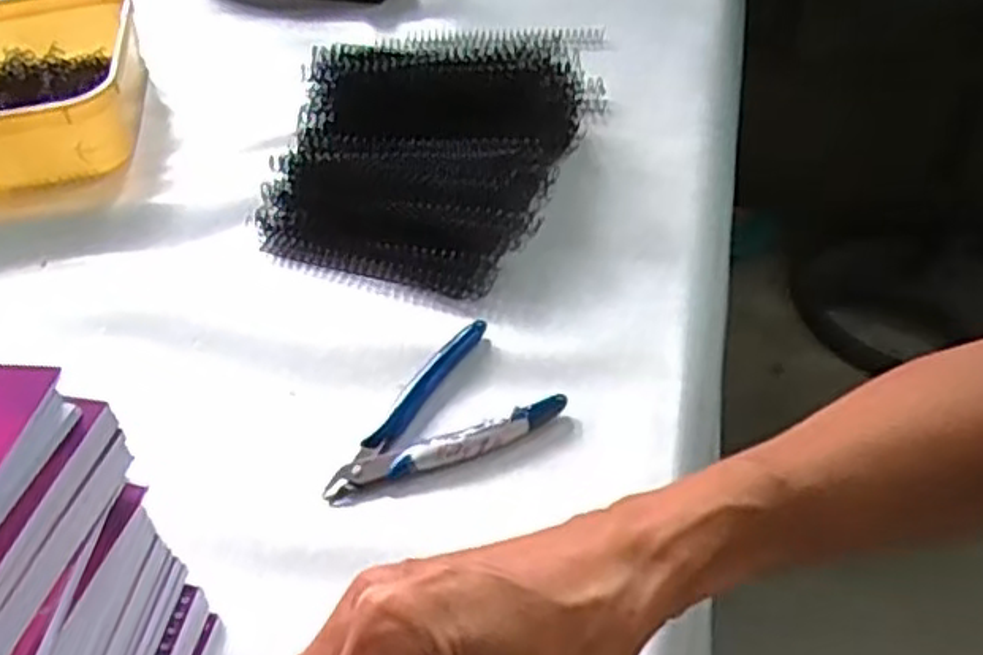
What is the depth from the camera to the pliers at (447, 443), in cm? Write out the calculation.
Edges: (329, 481), (564, 410)
Real size parallel to the image plane ≈ 11.8 cm
Size in the image = √((564 − 329)² + (481 − 410)²) = 245 px
Focal length ≈ 910 px
Distance from the camera = focal length × real size ÷ size in the image = 910 × 11.8 ÷ 245 = 43.8 cm
